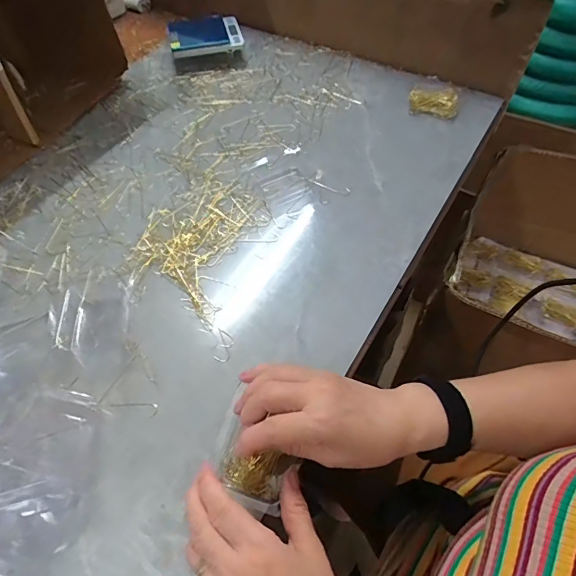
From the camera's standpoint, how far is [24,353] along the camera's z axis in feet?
1.395

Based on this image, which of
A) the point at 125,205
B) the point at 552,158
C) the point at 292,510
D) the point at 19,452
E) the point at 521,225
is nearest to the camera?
the point at 292,510

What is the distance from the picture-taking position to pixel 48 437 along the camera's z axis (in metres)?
0.369

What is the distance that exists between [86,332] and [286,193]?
297mm

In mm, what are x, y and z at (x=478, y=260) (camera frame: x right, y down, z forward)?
(382, -56, 822)

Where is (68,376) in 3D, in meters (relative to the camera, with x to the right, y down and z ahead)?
(-0.217, 0.087, 0.406)

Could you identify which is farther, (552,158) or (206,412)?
(552,158)

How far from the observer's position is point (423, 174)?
57.0 centimetres

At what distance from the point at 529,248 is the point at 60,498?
87.8 cm

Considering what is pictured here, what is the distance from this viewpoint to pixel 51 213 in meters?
0.541

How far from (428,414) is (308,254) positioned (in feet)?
0.760

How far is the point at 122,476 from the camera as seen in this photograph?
0.352 m

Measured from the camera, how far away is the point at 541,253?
83.4cm

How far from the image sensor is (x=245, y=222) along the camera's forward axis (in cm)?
51.6

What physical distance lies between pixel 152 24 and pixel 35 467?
951mm

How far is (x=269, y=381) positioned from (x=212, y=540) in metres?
0.111

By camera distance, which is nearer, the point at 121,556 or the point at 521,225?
the point at 121,556

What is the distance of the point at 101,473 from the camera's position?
0.353 metres

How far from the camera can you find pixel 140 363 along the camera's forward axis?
1.351 ft

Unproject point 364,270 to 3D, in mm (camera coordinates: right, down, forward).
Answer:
(90, -21, 481)

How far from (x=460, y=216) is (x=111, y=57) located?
74.9cm

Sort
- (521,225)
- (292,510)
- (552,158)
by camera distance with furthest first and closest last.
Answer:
(521,225)
(552,158)
(292,510)

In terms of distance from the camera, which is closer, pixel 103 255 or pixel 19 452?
pixel 19 452
